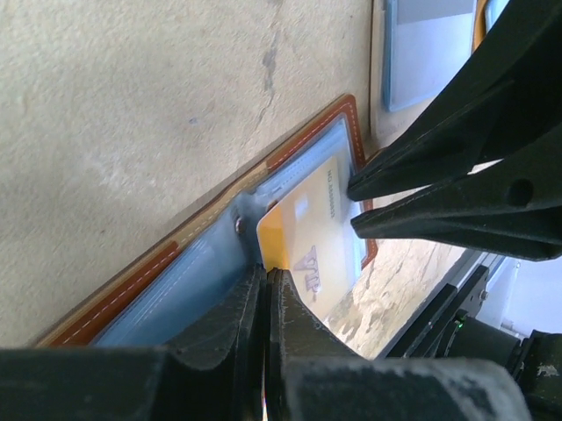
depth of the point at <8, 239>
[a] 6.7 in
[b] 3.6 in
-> b
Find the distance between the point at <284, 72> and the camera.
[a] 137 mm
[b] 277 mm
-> a
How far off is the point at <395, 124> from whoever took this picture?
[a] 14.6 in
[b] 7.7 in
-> b
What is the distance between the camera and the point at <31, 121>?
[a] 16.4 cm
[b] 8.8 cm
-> b
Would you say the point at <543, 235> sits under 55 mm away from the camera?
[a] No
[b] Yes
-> a
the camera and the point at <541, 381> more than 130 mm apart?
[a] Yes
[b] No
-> a
